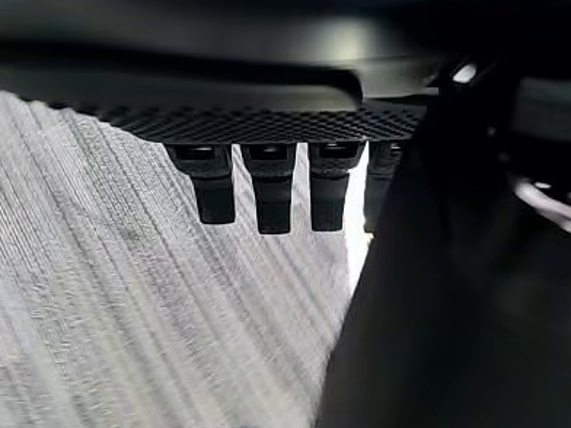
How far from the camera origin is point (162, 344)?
59.3 cm

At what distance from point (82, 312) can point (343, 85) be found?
61.8 centimetres

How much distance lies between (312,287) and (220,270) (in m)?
0.130

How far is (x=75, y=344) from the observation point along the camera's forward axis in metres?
0.592

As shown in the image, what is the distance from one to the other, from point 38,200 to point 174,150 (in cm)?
59.6

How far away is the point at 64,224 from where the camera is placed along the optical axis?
62.6cm

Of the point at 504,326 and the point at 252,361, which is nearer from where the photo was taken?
the point at 504,326

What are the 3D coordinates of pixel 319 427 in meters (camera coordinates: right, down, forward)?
(0.007, 0.045, 0.097)

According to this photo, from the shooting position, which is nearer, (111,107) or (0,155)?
(111,107)

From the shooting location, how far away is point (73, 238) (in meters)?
0.622

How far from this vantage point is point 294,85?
0.063 m

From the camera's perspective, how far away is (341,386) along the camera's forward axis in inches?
3.47

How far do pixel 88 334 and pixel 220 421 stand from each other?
0.666 ft

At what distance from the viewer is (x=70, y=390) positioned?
58.0 centimetres

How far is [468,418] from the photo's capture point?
68 mm

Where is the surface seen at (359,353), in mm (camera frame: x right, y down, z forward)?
(14, 25, 82)

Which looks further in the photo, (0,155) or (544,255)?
(0,155)

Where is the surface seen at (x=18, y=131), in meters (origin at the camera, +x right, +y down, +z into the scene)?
(-0.387, -0.121, 0.658)

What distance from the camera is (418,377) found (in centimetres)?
7.1

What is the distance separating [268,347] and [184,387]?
11.6cm

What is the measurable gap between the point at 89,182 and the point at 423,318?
648mm
